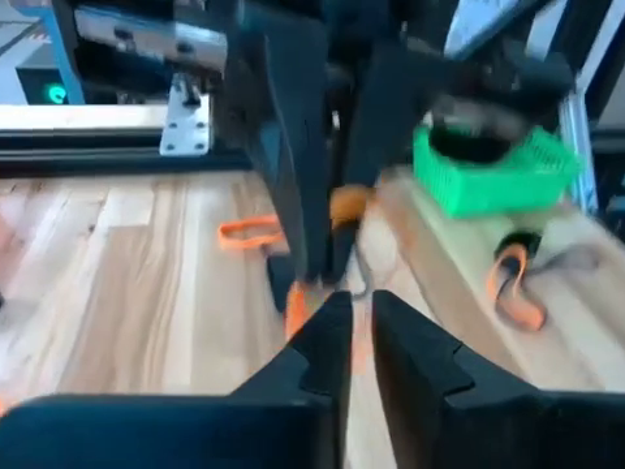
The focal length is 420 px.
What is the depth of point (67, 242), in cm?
35.2
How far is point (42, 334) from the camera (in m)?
0.280
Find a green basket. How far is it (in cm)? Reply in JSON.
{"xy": [520, 184], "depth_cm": 41.3}
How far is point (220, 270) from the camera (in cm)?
34.2
